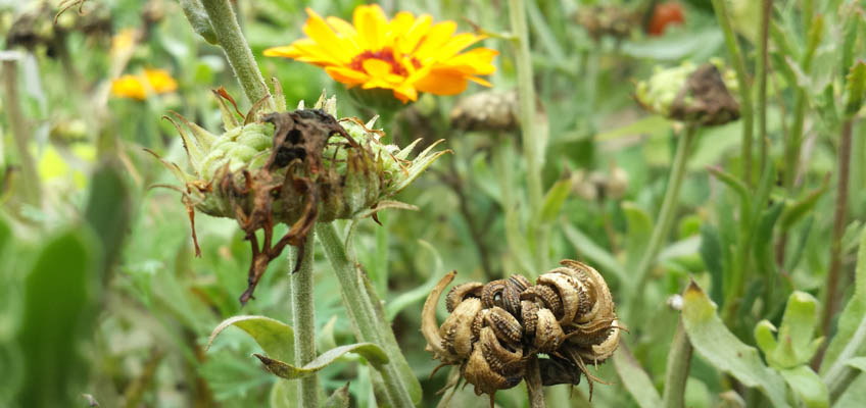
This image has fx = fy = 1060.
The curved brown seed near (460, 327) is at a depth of 14.2 cm.
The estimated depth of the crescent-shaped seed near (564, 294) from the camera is 14.0 cm.
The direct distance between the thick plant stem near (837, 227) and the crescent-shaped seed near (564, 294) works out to 8.9 cm.
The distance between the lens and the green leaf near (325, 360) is 13.9 cm.
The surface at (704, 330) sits 16.6 cm from the camera.
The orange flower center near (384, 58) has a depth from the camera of 17.7 cm.
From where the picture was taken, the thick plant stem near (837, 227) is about 20.5 cm away.
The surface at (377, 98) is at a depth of 18.1 cm.
